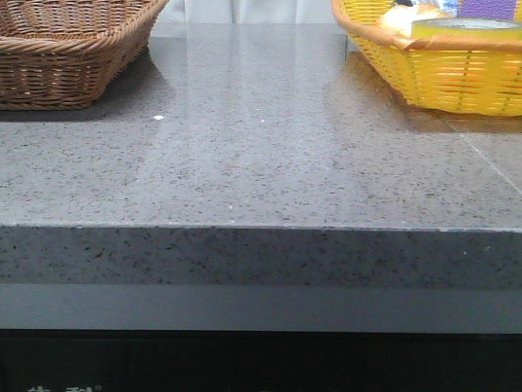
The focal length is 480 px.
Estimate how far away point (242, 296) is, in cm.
29.3
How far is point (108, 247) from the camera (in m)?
0.257
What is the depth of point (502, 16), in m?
0.585
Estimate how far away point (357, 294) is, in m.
0.292
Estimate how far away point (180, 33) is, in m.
0.848
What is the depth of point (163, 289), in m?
0.291
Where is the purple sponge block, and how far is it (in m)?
(475, 1), 0.592 m
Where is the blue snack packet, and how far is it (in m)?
(447, 5), 0.634 m
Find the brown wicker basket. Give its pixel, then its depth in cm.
(3, 49), 35.2 cm
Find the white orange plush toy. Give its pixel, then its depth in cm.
(398, 18), 58.3 cm
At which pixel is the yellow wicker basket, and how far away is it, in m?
(503, 75), 0.344 m
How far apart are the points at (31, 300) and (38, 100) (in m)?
0.176
